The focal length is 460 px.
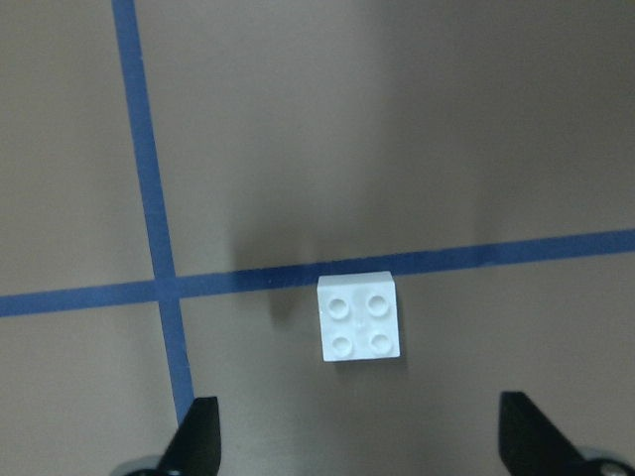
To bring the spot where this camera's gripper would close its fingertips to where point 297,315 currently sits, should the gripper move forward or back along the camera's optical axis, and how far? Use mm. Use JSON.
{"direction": "forward", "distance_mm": 51}

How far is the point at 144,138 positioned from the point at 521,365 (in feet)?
0.648

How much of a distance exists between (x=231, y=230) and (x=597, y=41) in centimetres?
17.5

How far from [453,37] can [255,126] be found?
92mm

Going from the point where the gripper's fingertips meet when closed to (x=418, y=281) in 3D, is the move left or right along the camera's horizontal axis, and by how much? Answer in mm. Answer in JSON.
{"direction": "right", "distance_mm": 31}

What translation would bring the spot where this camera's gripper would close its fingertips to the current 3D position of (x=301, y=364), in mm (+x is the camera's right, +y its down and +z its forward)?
(-21, 0, 53)

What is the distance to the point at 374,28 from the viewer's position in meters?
0.194

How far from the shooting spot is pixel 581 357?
0.680ft

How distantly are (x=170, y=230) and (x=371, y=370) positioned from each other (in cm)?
11.2

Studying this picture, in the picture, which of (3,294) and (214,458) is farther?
(3,294)

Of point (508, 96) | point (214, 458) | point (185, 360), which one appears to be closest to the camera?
point (214, 458)

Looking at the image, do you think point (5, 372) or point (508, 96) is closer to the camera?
point (508, 96)

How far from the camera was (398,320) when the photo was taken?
0.209m

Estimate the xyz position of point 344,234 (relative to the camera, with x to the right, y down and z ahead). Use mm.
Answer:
(11, -2, 205)

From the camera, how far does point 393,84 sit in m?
0.197

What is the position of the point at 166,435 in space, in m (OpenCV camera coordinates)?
(-0.074, 0.094, 0.221)

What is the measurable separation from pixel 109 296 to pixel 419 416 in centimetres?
15.4

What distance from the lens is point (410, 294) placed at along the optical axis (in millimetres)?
207

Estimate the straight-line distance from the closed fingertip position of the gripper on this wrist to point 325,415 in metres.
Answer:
0.062

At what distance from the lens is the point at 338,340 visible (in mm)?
190

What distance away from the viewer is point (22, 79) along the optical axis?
20.1 centimetres

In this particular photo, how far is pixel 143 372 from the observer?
21.7cm

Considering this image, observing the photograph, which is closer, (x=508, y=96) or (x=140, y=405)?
(x=508, y=96)

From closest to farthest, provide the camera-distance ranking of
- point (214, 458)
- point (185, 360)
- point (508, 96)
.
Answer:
point (214, 458) < point (508, 96) < point (185, 360)

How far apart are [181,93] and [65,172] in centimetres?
6.3

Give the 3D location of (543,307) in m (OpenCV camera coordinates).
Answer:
(0.100, 0.030, 0.205)

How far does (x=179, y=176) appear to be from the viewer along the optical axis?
205 mm
